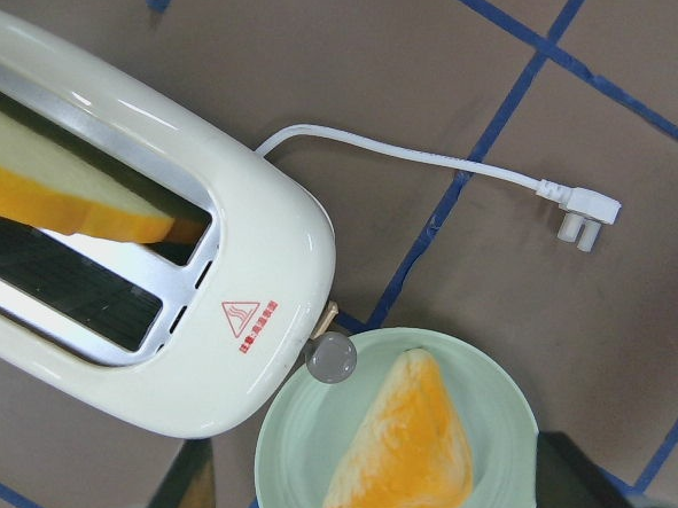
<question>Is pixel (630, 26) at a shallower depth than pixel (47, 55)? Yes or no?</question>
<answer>No.</answer>
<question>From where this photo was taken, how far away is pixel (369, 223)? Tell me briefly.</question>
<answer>Pixel (369, 223) is at a depth of 0.376 meters.</answer>
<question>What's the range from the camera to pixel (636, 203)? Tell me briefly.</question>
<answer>The depth at pixel (636, 203) is 0.381 meters.</answer>
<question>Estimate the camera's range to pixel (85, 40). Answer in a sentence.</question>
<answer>From the viewpoint of this photo, pixel (85, 40) is 0.362 meters away.</answer>
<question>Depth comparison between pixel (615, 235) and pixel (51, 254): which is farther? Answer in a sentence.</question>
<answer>Seen from the camera, of pixel (615, 235) and pixel (51, 254) the further one is pixel (615, 235).</answer>
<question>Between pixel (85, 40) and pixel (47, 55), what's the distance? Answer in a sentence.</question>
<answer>In the real scene, pixel (85, 40) and pixel (47, 55) are separated by 0.176 meters, point to point.</answer>
